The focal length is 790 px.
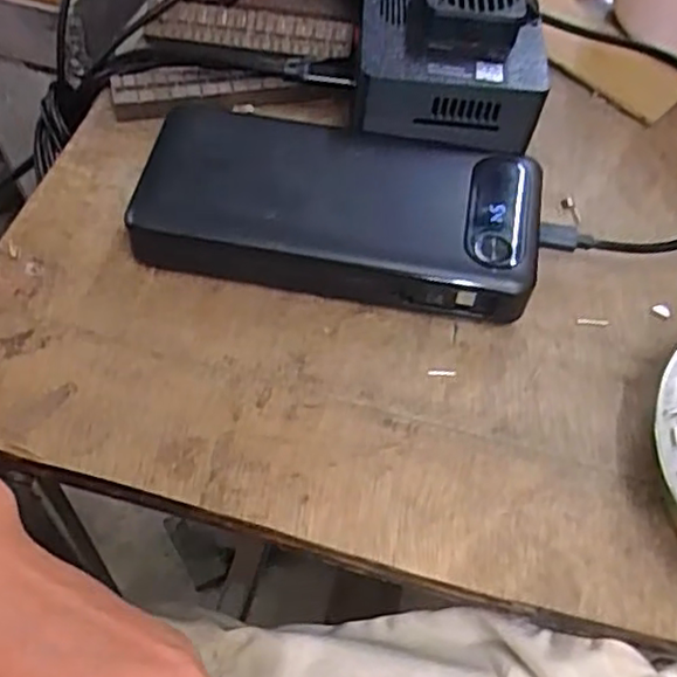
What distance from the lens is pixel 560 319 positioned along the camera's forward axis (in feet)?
1.010

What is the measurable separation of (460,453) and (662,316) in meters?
0.104

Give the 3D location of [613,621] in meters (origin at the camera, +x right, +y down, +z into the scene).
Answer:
(0.086, 0.089, 0.245)

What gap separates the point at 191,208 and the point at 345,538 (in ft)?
0.453

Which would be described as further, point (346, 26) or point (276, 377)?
point (346, 26)

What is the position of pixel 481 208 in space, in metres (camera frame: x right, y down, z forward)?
(0.054, -0.049, 0.301)

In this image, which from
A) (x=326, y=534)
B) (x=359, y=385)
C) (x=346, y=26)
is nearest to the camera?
(x=326, y=534)

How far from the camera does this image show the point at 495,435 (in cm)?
27.9

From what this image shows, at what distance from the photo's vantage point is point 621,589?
250mm

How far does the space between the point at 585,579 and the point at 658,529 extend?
0.033 meters

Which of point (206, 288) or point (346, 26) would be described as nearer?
point (206, 288)

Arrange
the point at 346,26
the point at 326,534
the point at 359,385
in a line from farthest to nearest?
the point at 346,26
the point at 359,385
the point at 326,534

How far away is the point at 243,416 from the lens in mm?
276

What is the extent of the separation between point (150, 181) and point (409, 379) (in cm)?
12.9

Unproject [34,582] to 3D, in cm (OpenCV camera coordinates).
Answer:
(-8.1, 6.5, 20.3)

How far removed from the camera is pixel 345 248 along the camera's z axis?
0.954ft

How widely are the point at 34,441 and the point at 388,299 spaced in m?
0.138

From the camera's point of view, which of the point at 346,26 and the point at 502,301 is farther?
the point at 346,26

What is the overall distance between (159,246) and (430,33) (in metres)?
0.138

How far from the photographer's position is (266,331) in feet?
0.976

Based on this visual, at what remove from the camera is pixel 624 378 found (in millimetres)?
295

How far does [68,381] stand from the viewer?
0.920 feet

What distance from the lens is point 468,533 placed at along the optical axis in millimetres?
258
